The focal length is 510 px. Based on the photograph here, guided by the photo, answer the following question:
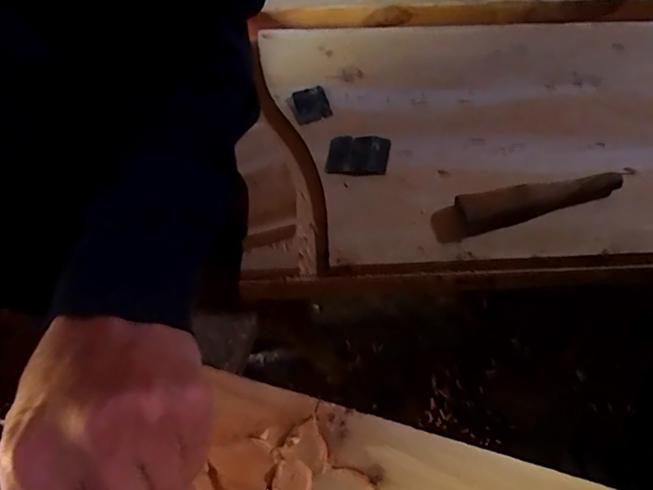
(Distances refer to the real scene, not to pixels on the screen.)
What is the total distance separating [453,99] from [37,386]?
2.794ft

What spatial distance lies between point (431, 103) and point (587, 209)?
1.090 feet

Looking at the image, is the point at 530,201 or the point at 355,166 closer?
the point at 530,201

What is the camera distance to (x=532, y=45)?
935 mm

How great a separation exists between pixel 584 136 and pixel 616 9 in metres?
0.332

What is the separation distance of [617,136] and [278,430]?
2.664ft

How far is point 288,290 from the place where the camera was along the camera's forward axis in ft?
2.592

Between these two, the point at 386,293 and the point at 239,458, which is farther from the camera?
the point at 386,293

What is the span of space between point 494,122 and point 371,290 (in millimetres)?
370

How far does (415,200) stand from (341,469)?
60.7 centimetres

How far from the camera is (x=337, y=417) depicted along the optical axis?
240 mm

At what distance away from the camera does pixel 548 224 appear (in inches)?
28.53

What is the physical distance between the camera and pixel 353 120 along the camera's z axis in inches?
35.79

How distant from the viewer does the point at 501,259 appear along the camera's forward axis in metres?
0.723

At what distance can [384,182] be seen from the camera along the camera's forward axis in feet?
2.703

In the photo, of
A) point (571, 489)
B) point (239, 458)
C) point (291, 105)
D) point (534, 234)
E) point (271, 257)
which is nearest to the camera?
point (571, 489)

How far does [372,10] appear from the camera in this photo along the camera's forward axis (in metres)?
1.065

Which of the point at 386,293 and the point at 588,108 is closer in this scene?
the point at 386,293

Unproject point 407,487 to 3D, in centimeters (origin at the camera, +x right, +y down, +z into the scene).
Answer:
(3.4, 10.3, 21.6)

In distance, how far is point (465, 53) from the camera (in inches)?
38.28

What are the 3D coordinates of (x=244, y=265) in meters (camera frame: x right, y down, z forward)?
(-0.124, 0.031, 0.792)

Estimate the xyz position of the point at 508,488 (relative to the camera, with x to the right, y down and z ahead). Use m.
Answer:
(0.074, 0.098, 0.203)

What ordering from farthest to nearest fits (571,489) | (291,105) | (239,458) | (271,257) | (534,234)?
1. (291,105)
2. (271,257)
3. (534,234)
4. (239,458)
5. (571,489)
